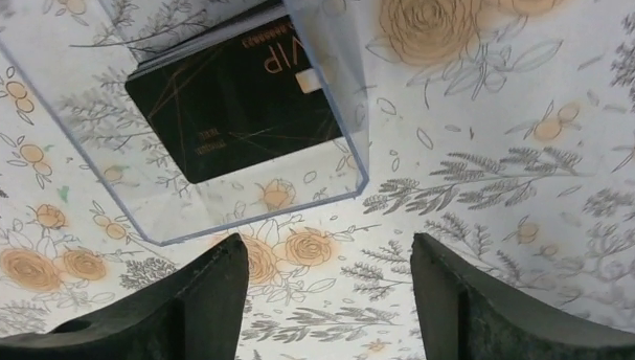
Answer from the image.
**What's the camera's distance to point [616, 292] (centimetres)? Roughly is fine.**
25 cm

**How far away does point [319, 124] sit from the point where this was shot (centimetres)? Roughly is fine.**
19 cm

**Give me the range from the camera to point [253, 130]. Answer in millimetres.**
193 mm

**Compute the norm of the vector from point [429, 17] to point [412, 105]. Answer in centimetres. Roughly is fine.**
4 cm

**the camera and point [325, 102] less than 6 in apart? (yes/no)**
no

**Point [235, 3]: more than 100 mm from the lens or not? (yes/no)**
yes

